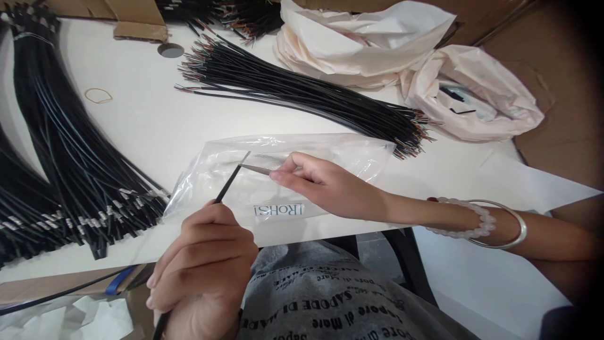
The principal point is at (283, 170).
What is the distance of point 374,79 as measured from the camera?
0.332 meters

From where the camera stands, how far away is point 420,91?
31.2 cm

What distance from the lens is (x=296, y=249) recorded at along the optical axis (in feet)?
1.144

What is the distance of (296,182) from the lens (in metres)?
0.139

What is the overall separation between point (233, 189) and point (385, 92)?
17.99 inches

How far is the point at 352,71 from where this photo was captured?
283 millimetres

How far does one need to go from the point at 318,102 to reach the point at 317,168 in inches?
9.77

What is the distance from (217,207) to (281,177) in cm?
6.4

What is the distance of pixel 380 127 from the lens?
312mm

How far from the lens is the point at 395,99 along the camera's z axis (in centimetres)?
36.3

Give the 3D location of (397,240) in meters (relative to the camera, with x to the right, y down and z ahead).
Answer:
(0.298, 0.244, 0.391)

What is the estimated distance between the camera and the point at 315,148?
0.191 metres

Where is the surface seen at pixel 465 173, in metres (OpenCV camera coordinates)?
(0.408, 0.011, 0.335)

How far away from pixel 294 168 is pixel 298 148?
4.4 centimetres

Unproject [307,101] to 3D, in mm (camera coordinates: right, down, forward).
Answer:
(48, -184, 301)

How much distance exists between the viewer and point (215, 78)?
0.290 m
